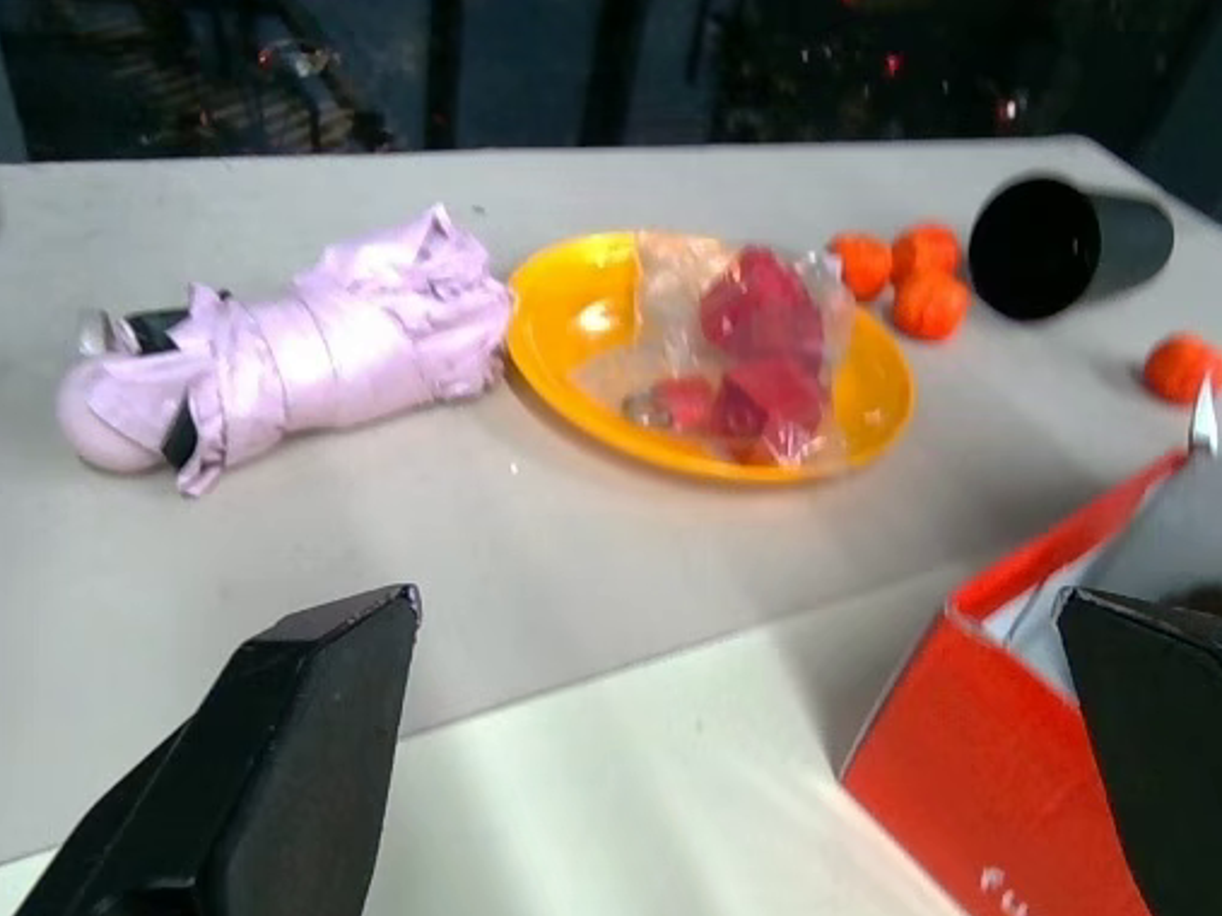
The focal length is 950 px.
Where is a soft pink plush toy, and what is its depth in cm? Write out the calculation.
Pixel: (300, 357)
Endpoints: (68, 438), (501, 282)
Size in pixels = √((501 − 68)² + (438 − 282)²) = 460 px
Physical size ≈ 16.5 cm
Depth = focal length × physical size / size in pixels = 950 × 16.5 / 460 = 34.1 cm
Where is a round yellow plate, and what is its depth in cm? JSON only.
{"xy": [586, 348], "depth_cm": 43.7}
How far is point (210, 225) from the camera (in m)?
0.461
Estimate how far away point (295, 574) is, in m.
0.318
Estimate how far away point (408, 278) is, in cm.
36.0
